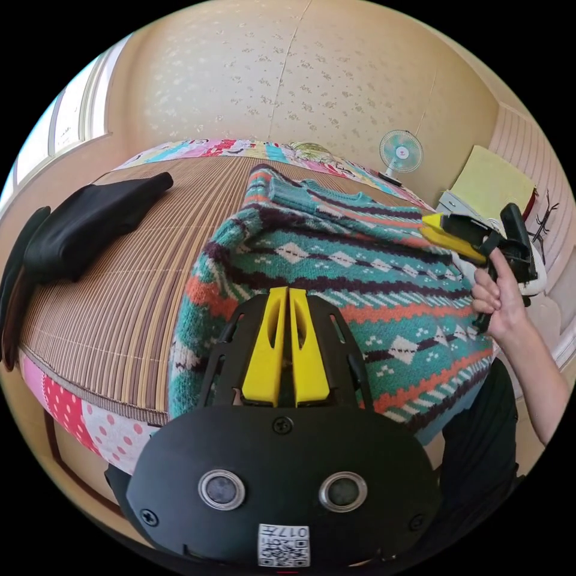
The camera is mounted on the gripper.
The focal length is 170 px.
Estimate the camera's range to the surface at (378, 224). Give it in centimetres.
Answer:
Approximately 34.9 centimetres.
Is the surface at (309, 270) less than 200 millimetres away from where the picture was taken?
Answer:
Nope
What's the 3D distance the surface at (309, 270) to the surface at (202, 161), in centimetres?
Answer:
Just about 80.1 centimetres.
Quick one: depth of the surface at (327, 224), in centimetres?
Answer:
Looks like 29.4 centimetres.
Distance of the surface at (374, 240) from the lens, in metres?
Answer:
It's about 0.332 metres away.
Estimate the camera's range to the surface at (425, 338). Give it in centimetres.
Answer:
It's about 19.5 centimetres away.
